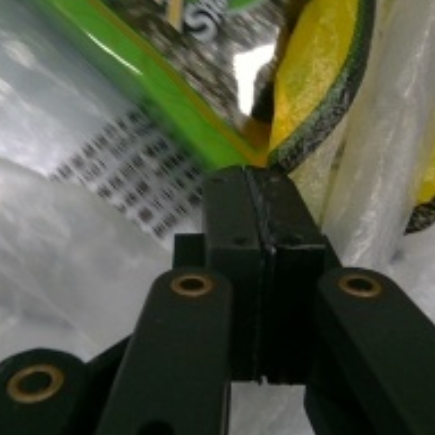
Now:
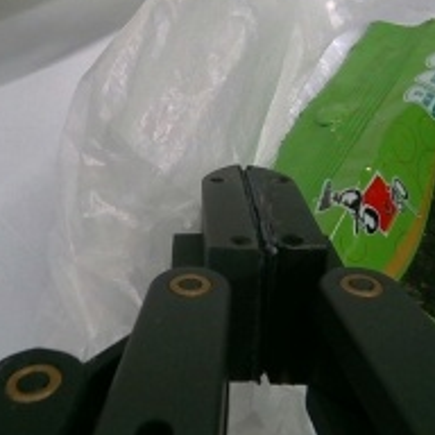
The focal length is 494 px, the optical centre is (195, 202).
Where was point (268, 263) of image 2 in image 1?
on the gripper
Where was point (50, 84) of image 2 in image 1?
out of view
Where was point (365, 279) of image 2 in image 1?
on the gripper
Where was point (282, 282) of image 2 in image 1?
on the gripper
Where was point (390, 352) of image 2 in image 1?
on the gripper
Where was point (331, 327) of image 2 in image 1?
on the gripper
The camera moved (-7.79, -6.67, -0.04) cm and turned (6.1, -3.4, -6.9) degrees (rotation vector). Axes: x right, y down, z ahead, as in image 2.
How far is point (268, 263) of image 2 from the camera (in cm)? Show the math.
In image 1: it moves with the camera, so can't triangulate
Depth by eye ≈ 8.0 cm
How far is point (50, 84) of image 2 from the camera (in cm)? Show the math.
In image 1: out of view, so can't triangulate
Depth by eye ≈ 13.6 cm
